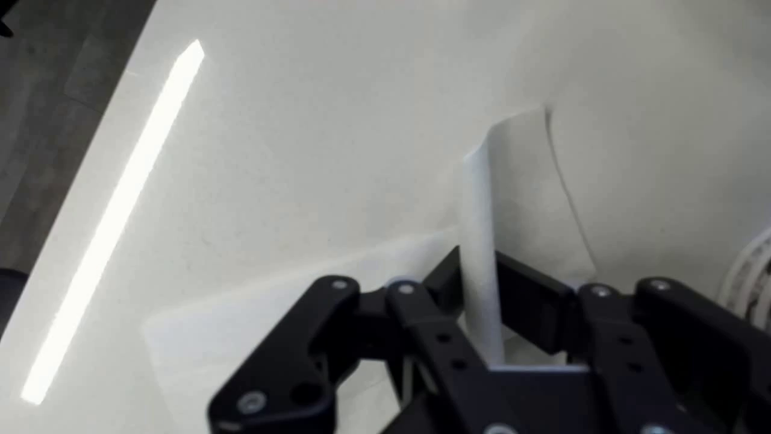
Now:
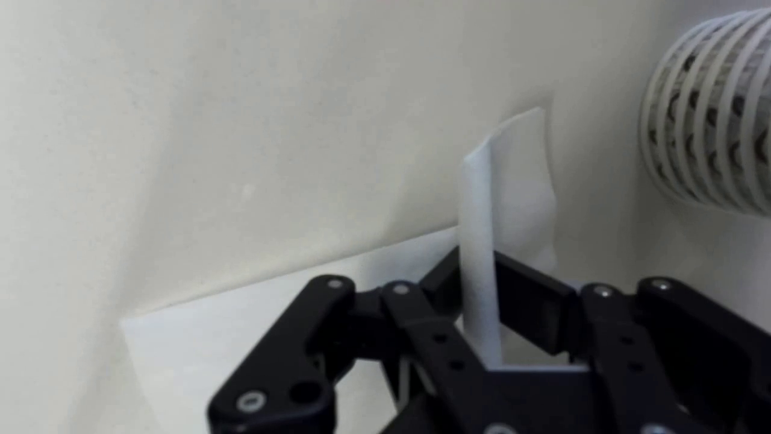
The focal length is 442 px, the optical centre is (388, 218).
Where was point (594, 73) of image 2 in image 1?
[649, 258]
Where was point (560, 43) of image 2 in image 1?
[605, 225]
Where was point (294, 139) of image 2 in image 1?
hidden
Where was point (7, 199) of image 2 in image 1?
[81, 335]
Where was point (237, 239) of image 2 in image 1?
hidden
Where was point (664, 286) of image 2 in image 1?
on the gripper
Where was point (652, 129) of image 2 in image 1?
hidden
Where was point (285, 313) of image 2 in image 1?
on the gripper
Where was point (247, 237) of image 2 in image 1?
hidden
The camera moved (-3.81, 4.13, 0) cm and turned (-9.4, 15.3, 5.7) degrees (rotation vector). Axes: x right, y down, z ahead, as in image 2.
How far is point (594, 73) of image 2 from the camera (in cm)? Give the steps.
In image 1: (649, 258)
Lens distortion: small
Corrected for the turn = (649, 258) rotated by (9.4, -15.3, -5.7) degrees = (508, 167)
Shift in y = 167 − 73 = 94 px
Pixels from centre = 167 − 218 = -51 px
Depth = (focal length × move down − pixels from centre × move ahead) / shift = (442 × 4.13 − (-51) × 0) / 94 = (1825.46 − 0) / 94 = 1825.46 / 94 = 19.4 cm
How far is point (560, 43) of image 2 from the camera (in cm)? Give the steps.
In image 1: (605, 225)
Lens distortion: small
Corrected for the turn = (605, 225) rotated by (9.4, -15.3, -5.7) degrees = (471, 140)
Shift in y = 140 − 43 = 97 px
Pixels from centre = 140 − 218 = -78 px
Depth = (focal length × move down − pixels from centre × move ahead) / shift = (442 × 4.13 − (-78) × 0) / 97 = (1825.46 − 0) / 97 = 1825.46 / 97 = 18.8 cm
